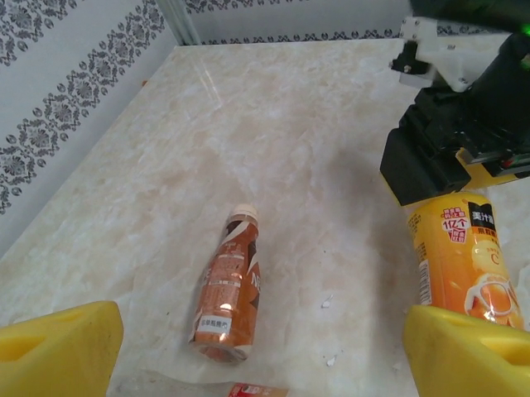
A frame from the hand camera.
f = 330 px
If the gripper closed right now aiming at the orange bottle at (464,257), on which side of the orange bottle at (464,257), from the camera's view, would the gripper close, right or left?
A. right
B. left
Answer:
B
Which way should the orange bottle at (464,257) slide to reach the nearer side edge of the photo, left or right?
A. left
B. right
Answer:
B
